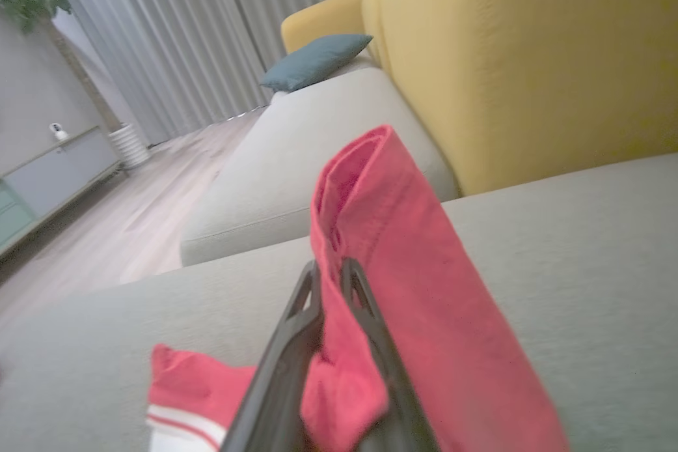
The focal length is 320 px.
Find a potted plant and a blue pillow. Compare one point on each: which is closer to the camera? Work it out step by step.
Potted plant: at (31, 1), depth ≈ 236.8 cm
Blue pillow: at (309, 65), depth ≈ 147.0 cm
Compare the depths: 147.0 < 236.8
Closer to the camera: blue pillow
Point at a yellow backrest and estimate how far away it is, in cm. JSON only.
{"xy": [552, 73], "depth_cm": 37.5}
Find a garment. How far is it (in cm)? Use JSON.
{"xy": [381, 225], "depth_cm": 12.3}
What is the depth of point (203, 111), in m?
3.63
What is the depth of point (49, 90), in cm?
263.5
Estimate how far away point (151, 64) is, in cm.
335.9
